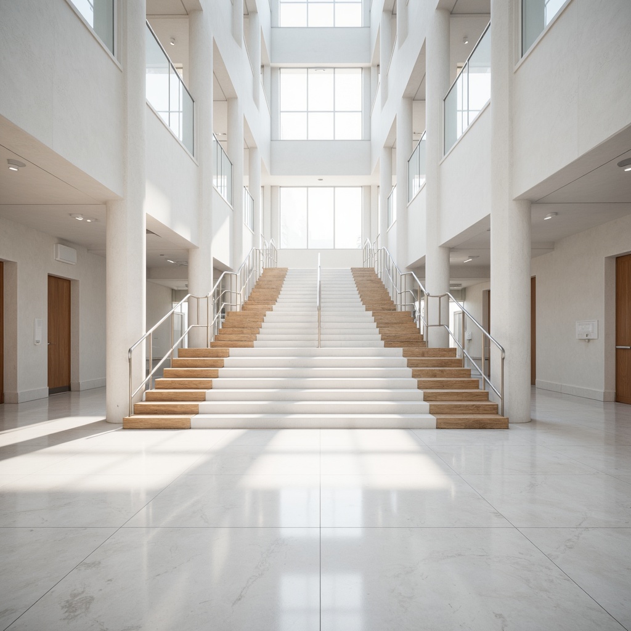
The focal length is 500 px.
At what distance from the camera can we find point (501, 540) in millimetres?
3137

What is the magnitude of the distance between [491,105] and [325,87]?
51.8 ft

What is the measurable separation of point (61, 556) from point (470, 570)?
2.36 meters

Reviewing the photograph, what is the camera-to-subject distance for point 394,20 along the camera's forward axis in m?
16.6

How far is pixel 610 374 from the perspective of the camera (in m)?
9.57

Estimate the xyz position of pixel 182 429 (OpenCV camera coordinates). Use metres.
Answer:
(-1.85, 1.57, 6.85)

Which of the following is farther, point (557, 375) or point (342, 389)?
point (557, 375)

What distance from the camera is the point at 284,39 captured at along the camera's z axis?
20750 mm

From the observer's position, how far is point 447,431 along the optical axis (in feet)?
22.1

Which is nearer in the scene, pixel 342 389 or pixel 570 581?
pixel 570 581

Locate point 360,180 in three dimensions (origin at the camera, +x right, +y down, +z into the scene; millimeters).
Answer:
(1910, -5758, 21172)

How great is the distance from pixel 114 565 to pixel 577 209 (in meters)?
8.22

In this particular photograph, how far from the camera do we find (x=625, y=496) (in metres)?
3.98

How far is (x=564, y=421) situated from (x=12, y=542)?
23.1 feet

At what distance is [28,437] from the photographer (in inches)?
249

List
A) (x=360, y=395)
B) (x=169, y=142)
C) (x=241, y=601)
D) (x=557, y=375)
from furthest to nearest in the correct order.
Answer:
(x=557, y=375), (x=169, y=142), (x=360, y=395), (x=241, y=601)

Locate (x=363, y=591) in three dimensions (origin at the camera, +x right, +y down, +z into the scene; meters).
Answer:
(0.25, 1.42, 2.54)

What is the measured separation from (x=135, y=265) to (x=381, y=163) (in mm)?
12169

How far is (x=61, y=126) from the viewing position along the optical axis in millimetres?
5363

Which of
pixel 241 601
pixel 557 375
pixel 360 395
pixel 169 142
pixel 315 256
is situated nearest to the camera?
pixel 241 601

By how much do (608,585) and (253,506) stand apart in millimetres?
2309

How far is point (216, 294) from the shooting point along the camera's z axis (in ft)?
49.6

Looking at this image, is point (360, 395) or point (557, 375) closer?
point (360, 395)
